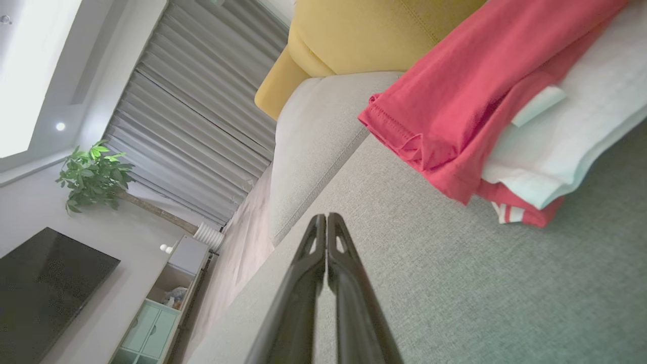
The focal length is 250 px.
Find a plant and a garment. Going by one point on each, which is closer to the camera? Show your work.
Plant: at (93, 174), depth ≈ 262.7 cm
Garment: at (475, 110), depth ≈ 14.1 cm
Comparison: 14.1 < 262.7
Closer: garment
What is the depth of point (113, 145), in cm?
326.5
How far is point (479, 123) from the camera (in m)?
0.146
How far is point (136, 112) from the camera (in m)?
3.159
